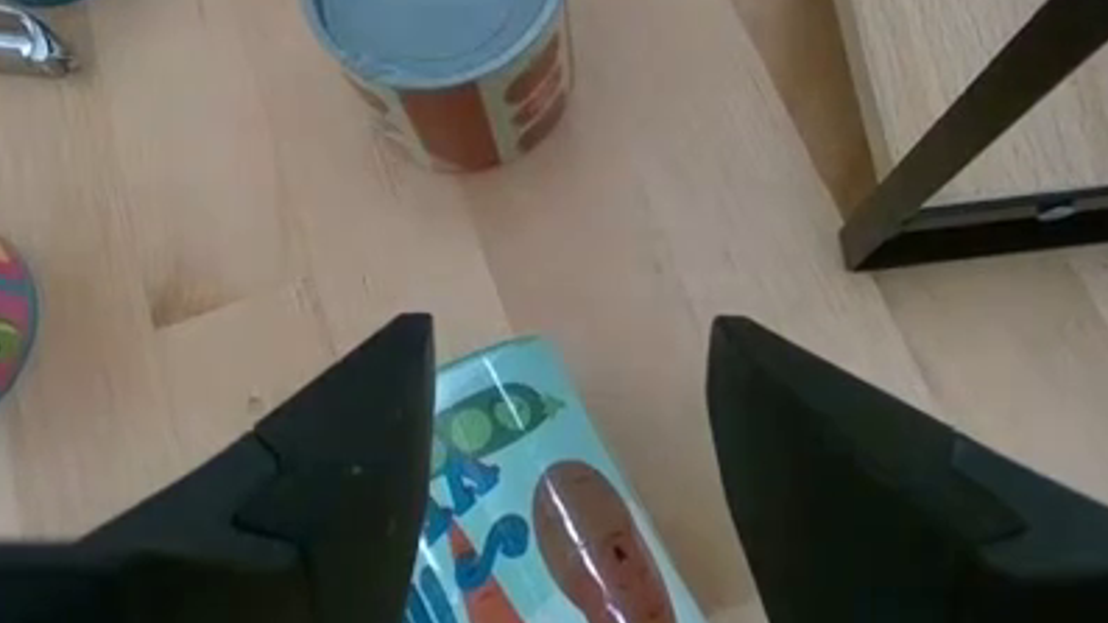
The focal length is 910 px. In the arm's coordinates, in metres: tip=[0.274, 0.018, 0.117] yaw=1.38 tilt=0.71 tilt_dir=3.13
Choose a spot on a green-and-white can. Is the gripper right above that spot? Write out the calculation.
Green-and-white can: pixel (526, 534)
Spot straight below the gripper: (614, 440)
Gap right in the picture ≈ -0.015 m
Gap up in the picture ≈ -0.022 m
Picture right, in the arm's axes = (cos(yaw), sin(yaw)) = (cos(1.38), sin(1.38)) = (0.190, 0.982)
Picture up, in the arm's axes = (-sin(yaw), cos(yaw)) = (-0.982, 0.190)
Move = gap right × picture right + gap up × picture up = -0.015 × (0.190, 0.982) + (-0.022) × (-0.982, 0.190) = (0.019, -0.019) m
Goal = tip + move = (0.274, 0.018) + (0.019, -0.019) = (0.293, -0.001) m
Length of the move = √(0.019² + (-0.019)²) = 0.027 m
Lined up (within 0.02 m)? 0.027 ≥ 0.02, so no
